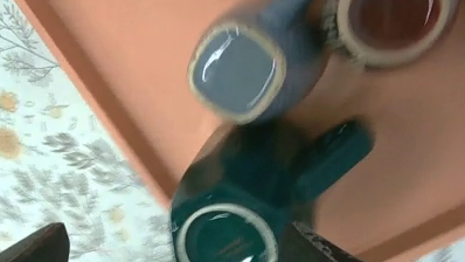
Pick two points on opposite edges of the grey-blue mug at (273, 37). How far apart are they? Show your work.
Actual span ≈ 4.9 cm
Opposite edges: (251, 7), (310, 88)
Apparent span = √((310 - 251)² + (88 - 7)²) = 100 px
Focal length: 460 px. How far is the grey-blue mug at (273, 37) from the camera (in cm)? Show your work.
Depth = focal length × actual span / apparent span = 460 × 4.9 / 100 = 22.5 cm
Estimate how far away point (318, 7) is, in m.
0.220
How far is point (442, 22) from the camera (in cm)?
17.9
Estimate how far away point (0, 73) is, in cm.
38.4
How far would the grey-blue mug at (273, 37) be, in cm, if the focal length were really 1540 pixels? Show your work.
Depth = focal length × actual span / apparent span = 1540 × 4.9 / 100 = 75.5 cm
